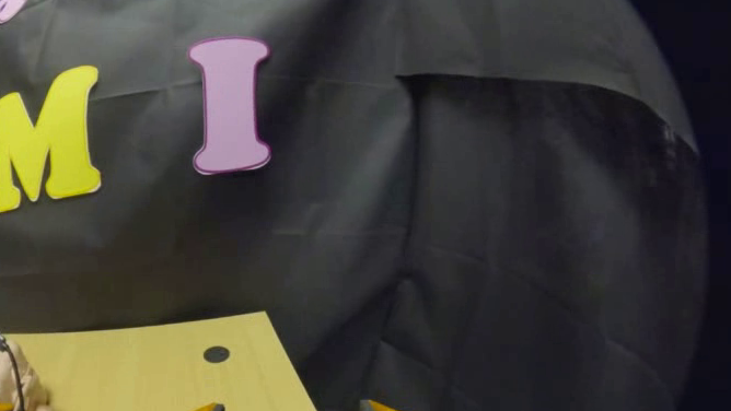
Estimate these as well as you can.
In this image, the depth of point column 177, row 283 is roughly 66.9 centimeters.
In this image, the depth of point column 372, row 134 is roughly 86.2 centimeters.
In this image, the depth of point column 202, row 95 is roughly 61.2 centimeters.
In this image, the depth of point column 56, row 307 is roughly 53.2 centimeters.
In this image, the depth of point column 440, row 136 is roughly 87.0 centimeters.
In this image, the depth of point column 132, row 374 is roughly 46.6 centimeters.
